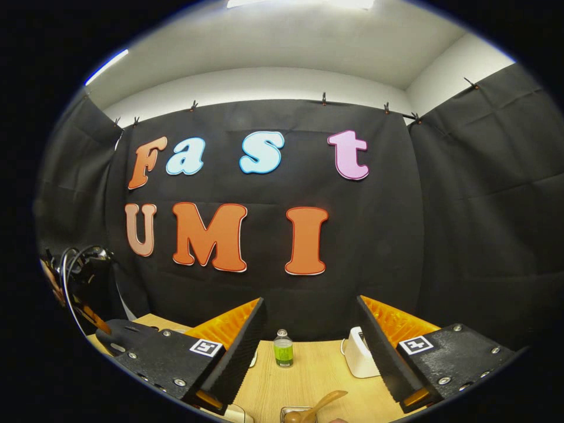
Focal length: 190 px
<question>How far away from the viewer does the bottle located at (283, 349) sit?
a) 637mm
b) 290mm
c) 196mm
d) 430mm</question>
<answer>d)</answer>
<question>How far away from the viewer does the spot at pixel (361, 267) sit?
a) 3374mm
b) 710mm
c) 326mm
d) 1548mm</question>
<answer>b)</answer>
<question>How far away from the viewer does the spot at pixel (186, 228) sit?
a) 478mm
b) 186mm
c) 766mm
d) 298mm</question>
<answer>c)</answer>
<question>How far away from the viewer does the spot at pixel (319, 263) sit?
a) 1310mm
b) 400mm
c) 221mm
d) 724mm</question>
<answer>d)</answer>
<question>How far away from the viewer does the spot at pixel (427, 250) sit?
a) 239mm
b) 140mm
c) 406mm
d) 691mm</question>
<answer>d)</answer>
